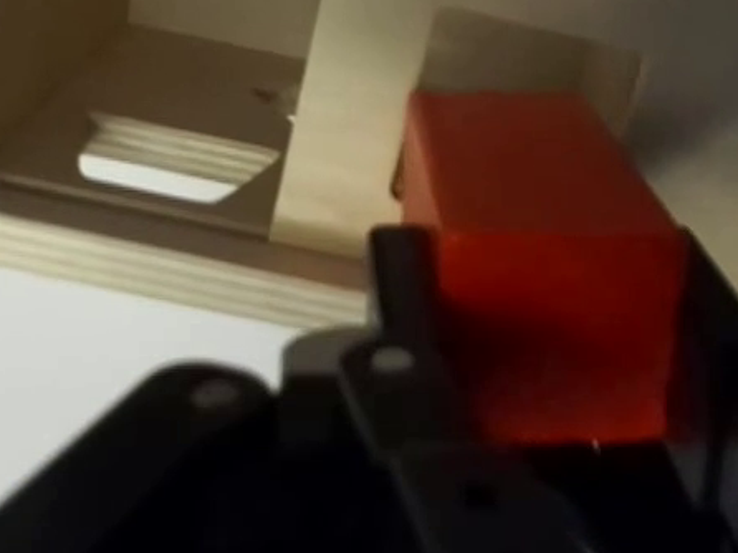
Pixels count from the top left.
open gripper how much for the red rectangular block?
A) 3.1 centimetres
B) 6.7 centimetres
A) 3.1 centimetres
How far is the red rectangular block from me, looking through this camera?
A) 26.7 centimetres
B) 8.4 centimetres
C) 15.0 centimetres
C) 15.0 centimetres
